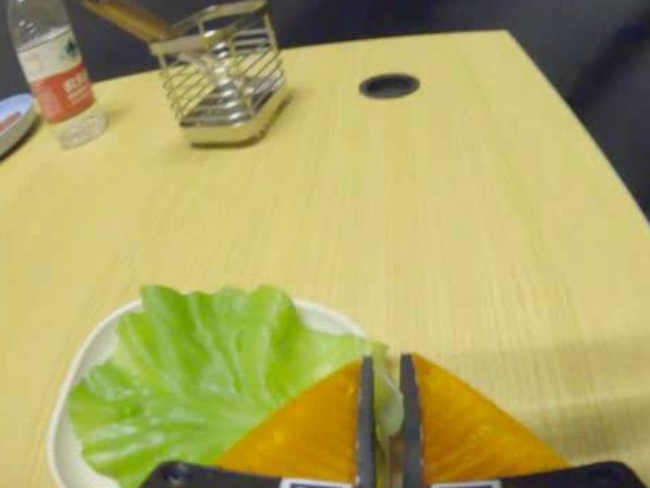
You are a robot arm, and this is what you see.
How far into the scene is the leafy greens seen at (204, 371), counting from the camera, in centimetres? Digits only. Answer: 17.5
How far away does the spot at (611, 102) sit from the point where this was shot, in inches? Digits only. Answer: 24.0
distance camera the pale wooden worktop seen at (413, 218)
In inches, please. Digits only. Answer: 9.5
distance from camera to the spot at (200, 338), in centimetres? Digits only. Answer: 18.5
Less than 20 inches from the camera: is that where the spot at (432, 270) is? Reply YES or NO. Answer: YES
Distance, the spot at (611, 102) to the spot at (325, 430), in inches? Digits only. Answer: 30.2
